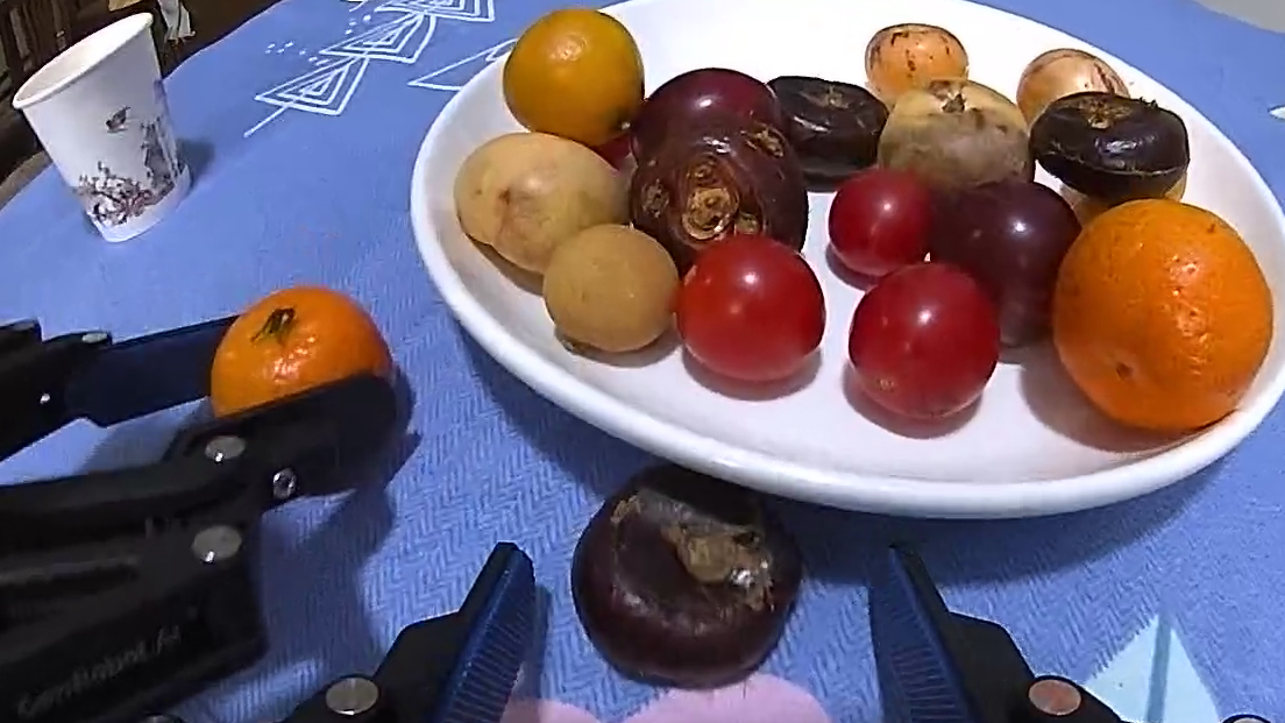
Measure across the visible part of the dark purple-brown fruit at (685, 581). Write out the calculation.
True size ≈ 3.8 cm
Opposite edges: (577, 547), (788, 614)
Size in the image = √((788 - 577)² + (614 - 547)²) = 221 px
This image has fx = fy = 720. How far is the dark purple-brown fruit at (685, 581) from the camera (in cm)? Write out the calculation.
Depth = focal length · true size / size in the image = 720 · 3.8 / 221 = 12.4 cm
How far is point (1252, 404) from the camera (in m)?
0.113
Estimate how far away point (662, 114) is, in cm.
17.4
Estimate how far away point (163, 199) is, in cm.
23.9
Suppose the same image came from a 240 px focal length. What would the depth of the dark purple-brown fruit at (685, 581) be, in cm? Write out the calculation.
Depth = focal length · true size / size in the image = 240 · 3.8 / 221 = 4.1 cm
